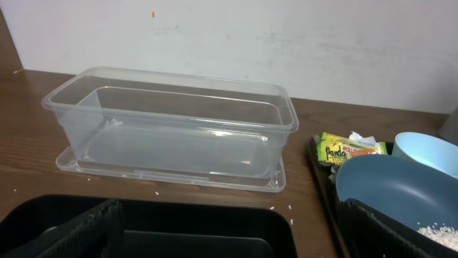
From the hand's current position, the black tray at column 180, row 230 is to the left.
Aligning the TCP with the snack wrapper at column 338, row 147 requires a shift to the right.
Projected onto the approach axis, the distance from the fingertips to the snack wrapper at column 338, row 147 comes to 23.2 cm.
